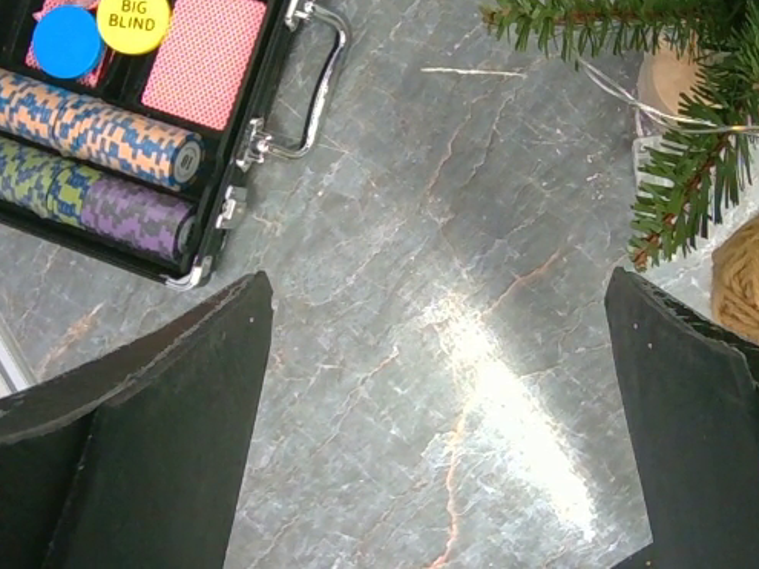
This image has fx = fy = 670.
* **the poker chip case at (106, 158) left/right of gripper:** Left.
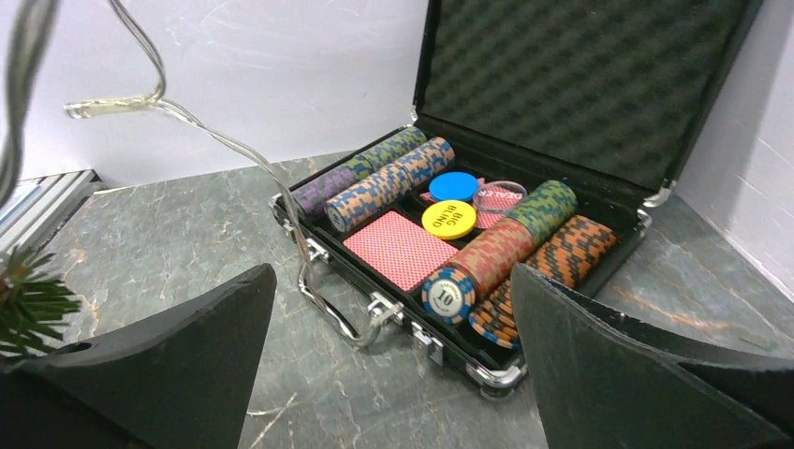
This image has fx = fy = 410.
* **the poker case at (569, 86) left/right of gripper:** Right.
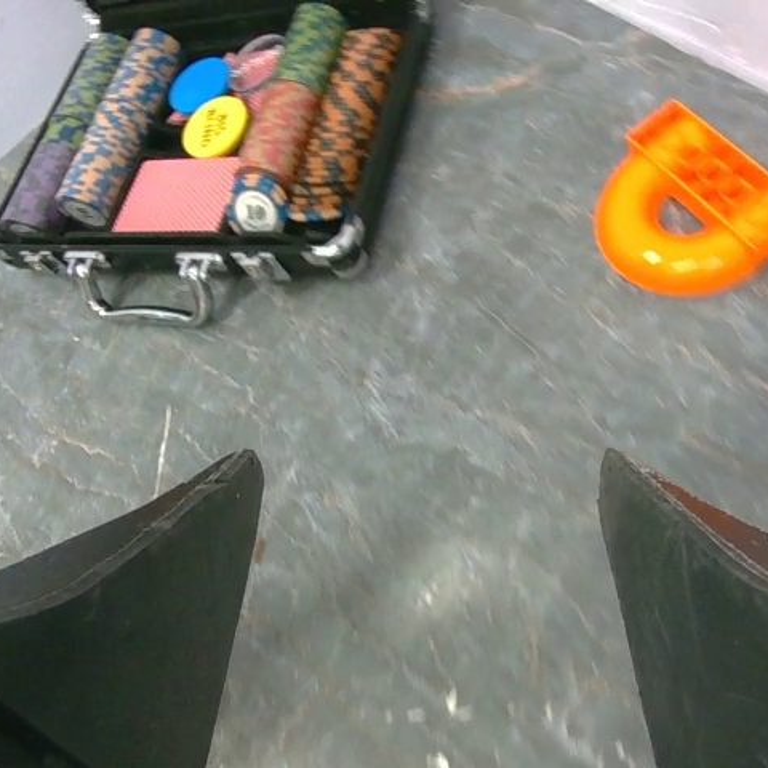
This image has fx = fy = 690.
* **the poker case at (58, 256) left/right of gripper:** Left.
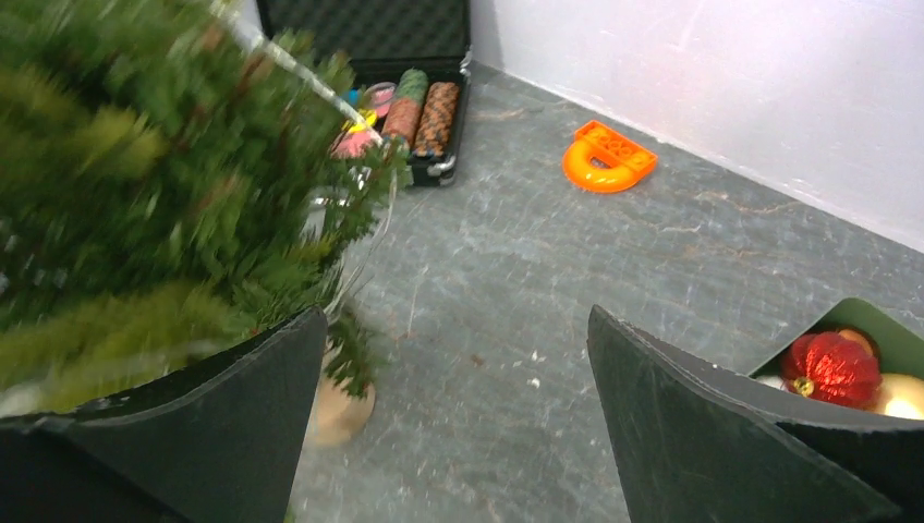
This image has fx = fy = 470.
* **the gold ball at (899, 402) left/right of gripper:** Right.
